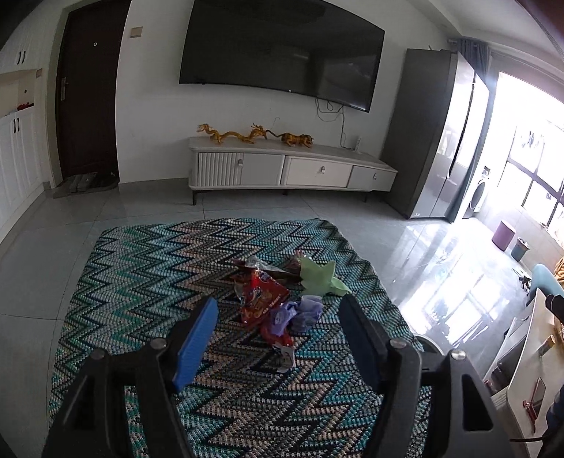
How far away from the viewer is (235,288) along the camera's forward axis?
347mm

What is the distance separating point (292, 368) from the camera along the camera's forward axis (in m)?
0.26

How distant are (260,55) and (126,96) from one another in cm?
96.8

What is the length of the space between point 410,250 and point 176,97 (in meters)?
2.00

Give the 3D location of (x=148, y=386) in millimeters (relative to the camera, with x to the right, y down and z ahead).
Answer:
(-41, 48, 47)

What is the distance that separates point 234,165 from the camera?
55.31 inches

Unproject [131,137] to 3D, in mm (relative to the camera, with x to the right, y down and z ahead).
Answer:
(-1076, -672, 1250)

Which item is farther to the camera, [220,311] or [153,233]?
[153,233]

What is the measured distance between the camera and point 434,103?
55.45 inches

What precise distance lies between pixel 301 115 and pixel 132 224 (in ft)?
4.77

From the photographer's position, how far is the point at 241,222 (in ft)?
1.69

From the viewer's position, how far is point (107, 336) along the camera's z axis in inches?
8.81

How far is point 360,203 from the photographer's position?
1985 millimetres

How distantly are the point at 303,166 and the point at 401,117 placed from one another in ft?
4.06

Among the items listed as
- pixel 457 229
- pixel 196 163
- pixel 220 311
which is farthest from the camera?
pixel 457 229

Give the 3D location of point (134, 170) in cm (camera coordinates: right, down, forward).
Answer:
(-111.0, -46.0, 139.7)

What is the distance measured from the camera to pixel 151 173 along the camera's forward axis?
146.3 cm

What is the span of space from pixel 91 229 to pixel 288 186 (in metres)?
1.41

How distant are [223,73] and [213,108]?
0.886 feet

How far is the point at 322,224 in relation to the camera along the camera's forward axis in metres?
0.56

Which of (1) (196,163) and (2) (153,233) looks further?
(1) (196,163)

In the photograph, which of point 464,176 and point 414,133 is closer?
point 414,133

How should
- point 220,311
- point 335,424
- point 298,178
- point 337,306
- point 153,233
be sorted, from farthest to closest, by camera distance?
point 298,178 → point 153,233 → point 337,306 → point 220,311 → point 335,424
